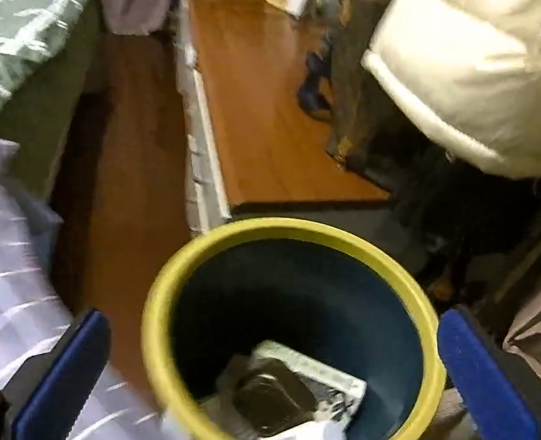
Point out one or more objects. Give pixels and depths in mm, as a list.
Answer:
- printed paper carton (319, 371): 382 mm
- crumpled dark wrapper (270, 400): 358 mm
- brown wooden desk (260, 111): 776 mm
- glossy cream puffer jacket (536, 32): 247 mm

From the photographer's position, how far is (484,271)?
1.769 feet

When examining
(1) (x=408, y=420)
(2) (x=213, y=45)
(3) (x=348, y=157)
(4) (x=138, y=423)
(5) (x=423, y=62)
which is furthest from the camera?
(2) (x=213, y=45)

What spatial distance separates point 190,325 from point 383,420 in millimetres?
192

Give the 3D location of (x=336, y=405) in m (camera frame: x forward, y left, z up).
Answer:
(0.361, -0.064, -0.181)

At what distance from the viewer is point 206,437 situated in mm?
220

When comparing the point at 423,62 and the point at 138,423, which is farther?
the point at 423,62

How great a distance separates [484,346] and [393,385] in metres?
0.289

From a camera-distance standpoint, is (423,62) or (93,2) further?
(93,2)

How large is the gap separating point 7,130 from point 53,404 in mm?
855

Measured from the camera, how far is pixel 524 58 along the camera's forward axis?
261 mm

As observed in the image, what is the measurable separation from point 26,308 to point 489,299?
0.551 metres

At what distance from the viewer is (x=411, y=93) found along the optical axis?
0.384 metres

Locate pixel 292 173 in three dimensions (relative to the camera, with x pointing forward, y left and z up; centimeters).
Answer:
(64.3, -3.5, 7.4)

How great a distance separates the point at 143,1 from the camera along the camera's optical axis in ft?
7.544

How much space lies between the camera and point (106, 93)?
1.915 meters

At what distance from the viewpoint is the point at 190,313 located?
0.332 meters

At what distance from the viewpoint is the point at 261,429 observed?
1.162ft
